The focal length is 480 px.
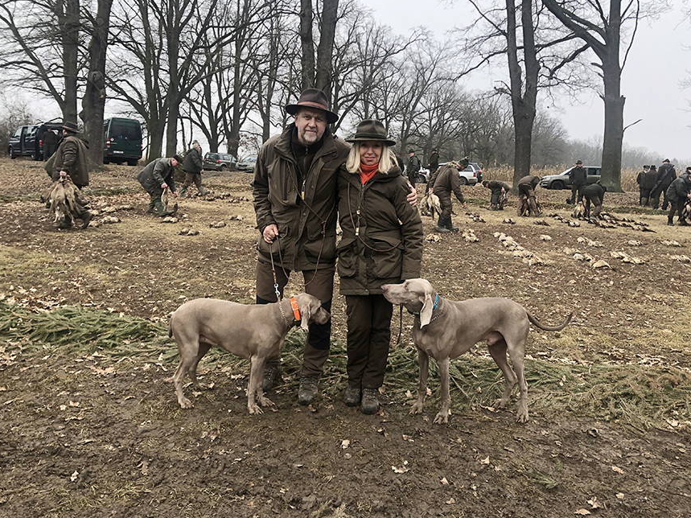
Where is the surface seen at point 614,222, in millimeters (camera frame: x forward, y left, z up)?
(16404, -9173, 1252)

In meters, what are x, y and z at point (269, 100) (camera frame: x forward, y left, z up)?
(40.64, 6.48, 13.48)

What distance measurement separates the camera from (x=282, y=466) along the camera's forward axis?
329 centimetres

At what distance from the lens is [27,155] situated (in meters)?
29.7

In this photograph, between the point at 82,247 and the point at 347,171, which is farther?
the point at 82,247

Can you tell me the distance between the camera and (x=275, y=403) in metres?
4.13

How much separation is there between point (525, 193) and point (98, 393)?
54.4 ft

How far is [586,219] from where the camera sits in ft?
56.4

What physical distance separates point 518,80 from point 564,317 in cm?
2152

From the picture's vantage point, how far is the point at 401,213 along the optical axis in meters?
3.85

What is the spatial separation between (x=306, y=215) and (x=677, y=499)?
324cm

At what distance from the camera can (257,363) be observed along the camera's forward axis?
3.88 m

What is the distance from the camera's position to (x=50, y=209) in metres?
11.3

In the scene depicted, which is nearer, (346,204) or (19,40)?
(346,204)

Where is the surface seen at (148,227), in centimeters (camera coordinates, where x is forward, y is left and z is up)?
(1183, 486, 78)

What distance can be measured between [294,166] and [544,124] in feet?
251

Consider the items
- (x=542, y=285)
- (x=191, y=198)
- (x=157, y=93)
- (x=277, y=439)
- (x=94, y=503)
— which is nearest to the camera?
(x=94, y=503)

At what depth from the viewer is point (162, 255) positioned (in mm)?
9067

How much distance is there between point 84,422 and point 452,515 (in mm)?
2812

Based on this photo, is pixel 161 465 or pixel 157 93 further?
pixel 157 93

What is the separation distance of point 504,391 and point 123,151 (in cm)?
2969

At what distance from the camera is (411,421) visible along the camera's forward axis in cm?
392

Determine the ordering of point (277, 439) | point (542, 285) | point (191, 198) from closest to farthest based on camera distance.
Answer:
point (277, 439), point (542, 285), point (191, 198)
